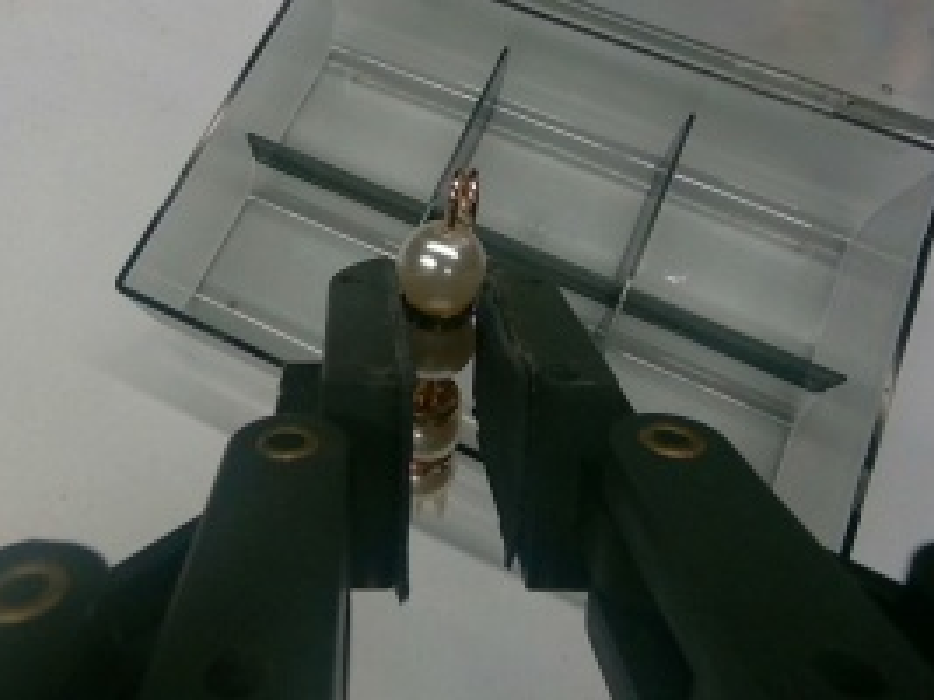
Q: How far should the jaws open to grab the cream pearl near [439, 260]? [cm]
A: 1.2
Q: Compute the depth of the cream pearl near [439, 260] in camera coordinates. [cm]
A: 10.0
